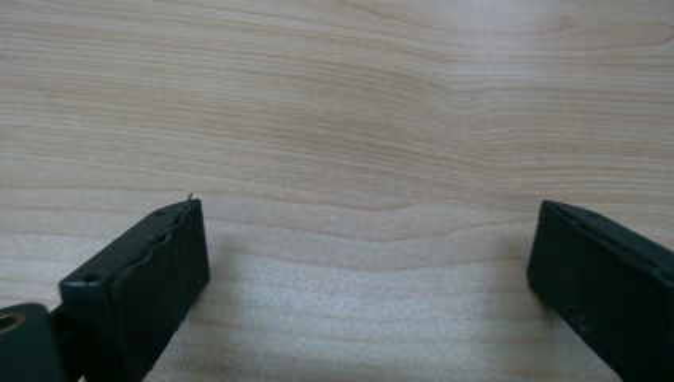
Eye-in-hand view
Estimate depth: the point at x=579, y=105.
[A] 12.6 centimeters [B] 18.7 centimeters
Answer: [A] 12.6 centimeters
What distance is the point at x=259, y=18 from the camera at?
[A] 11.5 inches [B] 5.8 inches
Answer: [B] 5.8 inches
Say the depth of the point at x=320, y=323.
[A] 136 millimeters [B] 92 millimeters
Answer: [B] 92 millimeters
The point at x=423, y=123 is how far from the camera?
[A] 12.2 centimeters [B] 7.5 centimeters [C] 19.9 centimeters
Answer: [A] 12.2 centimeters
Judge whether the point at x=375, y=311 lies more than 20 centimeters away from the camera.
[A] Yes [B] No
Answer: [B] No
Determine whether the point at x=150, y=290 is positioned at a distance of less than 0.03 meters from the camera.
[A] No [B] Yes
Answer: [A] No
